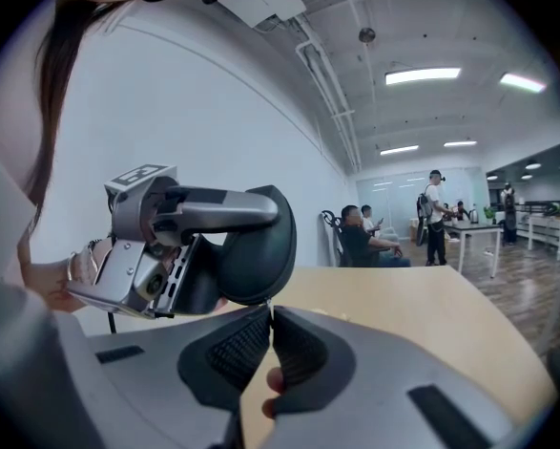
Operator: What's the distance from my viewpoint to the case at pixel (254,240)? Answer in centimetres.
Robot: approx. 10.7 centimetres
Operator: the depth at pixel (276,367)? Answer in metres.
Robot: approx. 0.237 metres
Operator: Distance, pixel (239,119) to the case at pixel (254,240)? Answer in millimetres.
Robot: approx. 962 millimetres
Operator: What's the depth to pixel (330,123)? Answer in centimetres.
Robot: approx. 265.8 centimetres
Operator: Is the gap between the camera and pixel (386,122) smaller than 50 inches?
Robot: no
